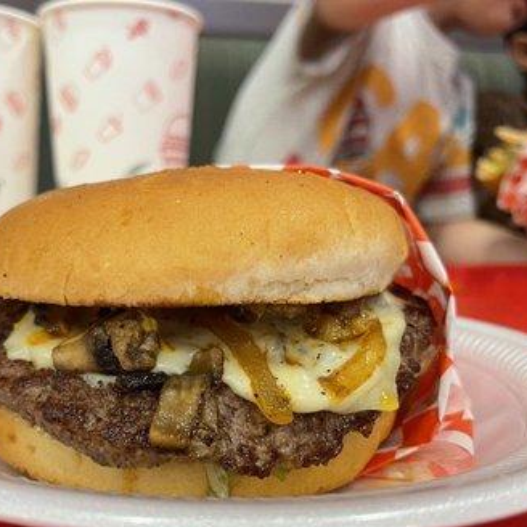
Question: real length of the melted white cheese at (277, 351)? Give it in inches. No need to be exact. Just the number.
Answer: 4

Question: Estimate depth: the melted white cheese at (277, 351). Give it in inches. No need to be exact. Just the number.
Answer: 12

